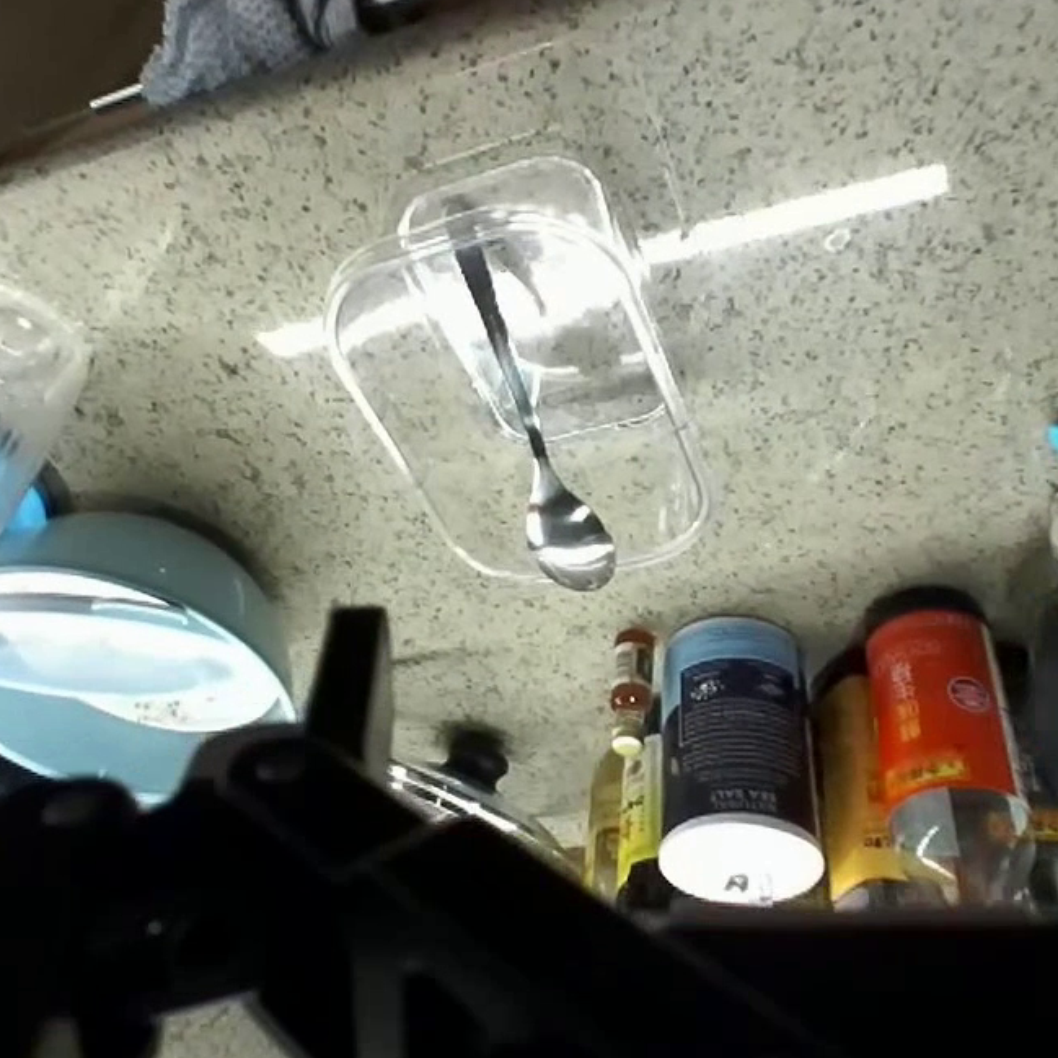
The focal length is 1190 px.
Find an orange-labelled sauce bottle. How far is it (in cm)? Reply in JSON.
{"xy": [939, 698], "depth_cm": 61.0}
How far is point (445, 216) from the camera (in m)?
0.531
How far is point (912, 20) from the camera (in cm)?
44.6
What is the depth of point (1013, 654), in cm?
67.4
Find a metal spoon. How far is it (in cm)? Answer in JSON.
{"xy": [569, 535], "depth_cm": 55.3}
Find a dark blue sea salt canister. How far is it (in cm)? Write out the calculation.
Location: (742, 749)
Endpoints: (664, 760), (807, 760)
Span in the image = 807 - 664 = 143 px
Physical span ≈ 7.7 cm
Distance from the camera = focal length * physical span / span in the image = 1190 * 7.7 / 143 = 64.1 cm
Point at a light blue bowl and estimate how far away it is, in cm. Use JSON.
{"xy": [162, 568], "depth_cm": 61.7}
